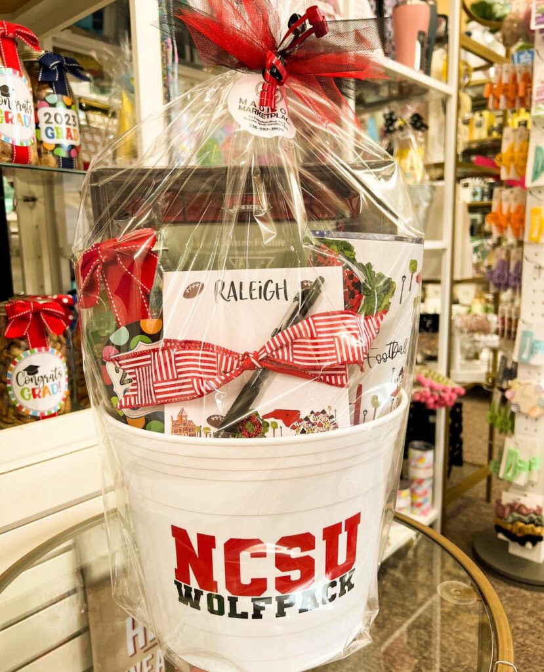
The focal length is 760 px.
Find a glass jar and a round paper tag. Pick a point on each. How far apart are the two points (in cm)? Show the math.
Glass jar: at (54, 119), depth ≈ 85.5 cm
Round paper tag: at (257, 112), depth ≈ 58.0 cm
Offset across the image ≈ 24.6 cm
Depth offset = 85.5 - 58.0 = 27.5 cm
Total distance = √(offset across the image² + depth offset²) = √(24.6² + 27.5²) = 36.9 cm
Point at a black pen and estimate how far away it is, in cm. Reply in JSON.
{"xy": [262, 373], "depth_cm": 52.2}
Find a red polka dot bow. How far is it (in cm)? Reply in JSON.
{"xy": [119, 275], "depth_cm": 54.7}
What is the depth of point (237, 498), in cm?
52.5
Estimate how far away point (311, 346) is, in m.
0.51
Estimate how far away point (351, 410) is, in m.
0.55
